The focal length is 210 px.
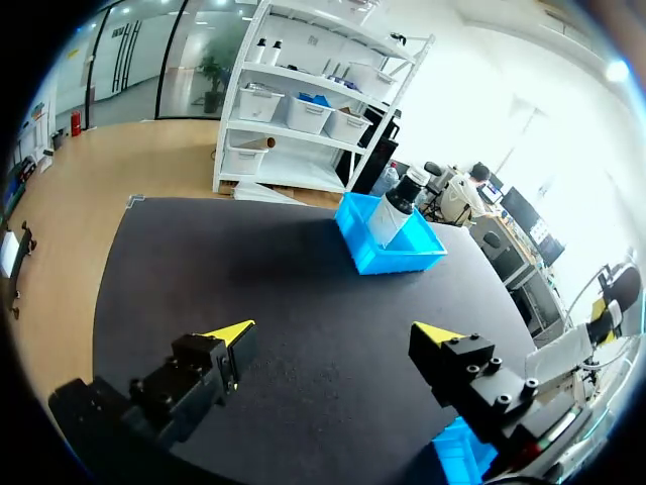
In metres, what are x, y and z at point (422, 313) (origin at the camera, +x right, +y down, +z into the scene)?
(0.184, 0.137, 0.394)

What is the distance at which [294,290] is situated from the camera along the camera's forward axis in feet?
1.045

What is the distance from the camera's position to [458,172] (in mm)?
2317

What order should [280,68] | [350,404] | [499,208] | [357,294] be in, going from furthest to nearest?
[499,208], [280,68], [357,294], [350,404]

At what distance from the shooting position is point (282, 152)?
179.8cm

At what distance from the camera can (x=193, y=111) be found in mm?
2061

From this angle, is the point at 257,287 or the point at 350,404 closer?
the point at 350,404

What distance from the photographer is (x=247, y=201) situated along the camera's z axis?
1.336ft

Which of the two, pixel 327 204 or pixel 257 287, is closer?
pixel 257 287

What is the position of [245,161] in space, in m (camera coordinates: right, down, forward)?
(-0.620, -0.611, 1.345)

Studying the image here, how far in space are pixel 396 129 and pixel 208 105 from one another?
2.494 meters

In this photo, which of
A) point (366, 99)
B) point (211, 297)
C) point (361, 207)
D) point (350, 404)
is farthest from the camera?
point (366, 99)

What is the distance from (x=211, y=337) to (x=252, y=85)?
1613 mm

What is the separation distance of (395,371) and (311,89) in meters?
1.871

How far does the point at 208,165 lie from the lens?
64.37 inches

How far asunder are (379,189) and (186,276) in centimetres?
209.3

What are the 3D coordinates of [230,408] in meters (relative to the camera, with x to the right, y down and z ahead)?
(-0.116, 0.184, 0.168)

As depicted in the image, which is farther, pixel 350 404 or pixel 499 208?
pixel 499 208

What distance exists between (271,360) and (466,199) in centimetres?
212.6

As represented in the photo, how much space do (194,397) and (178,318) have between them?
0.234 metres

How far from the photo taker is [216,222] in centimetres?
33.9

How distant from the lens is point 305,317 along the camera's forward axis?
294 mm

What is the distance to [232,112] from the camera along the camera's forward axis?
1.146 m
